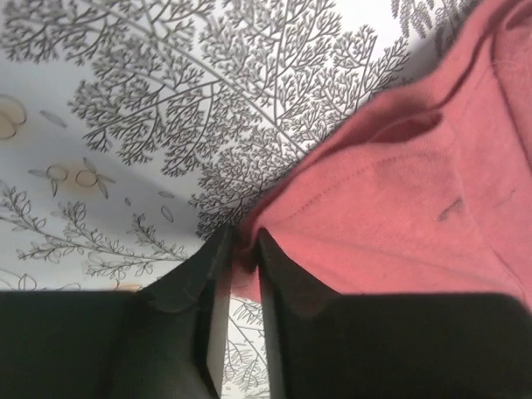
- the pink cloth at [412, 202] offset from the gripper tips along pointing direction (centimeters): 1.7
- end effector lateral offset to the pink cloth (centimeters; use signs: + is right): 7.9
